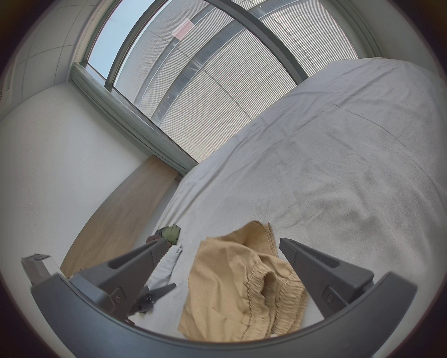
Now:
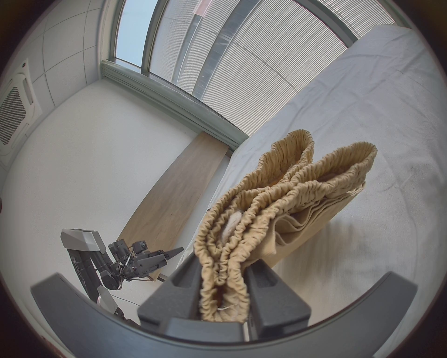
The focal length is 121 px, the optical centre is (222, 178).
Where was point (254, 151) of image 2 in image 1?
[197, 180]
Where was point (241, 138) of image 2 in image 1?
[190, 164]
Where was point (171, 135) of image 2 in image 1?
[121, 156]
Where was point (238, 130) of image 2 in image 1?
[189, 157]
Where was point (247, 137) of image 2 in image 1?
[196, 164]
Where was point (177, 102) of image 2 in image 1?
[131, 122]
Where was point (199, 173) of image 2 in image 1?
[145, 199]
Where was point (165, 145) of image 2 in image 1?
[113, 166]
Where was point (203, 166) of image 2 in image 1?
[149, 192]
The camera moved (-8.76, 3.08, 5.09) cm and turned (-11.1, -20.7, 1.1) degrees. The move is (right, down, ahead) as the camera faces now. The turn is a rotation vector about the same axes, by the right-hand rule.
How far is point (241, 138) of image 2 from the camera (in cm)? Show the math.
Same point in image 1: (190, 164)
Lens distortion: small
Without the rotation = (190, 164) rotated by (11.1, 20.7, -1.1) degrees = (234, 140)
Shift in x = 234 - 241 = -7 px, too small to triangulate
Depth ≈ 130.4 cm
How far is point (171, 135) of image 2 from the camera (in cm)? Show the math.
Same point in image 1: (121, 156)
Lens distortion: too large to triangulate
Depth ≈ 126.0 cm
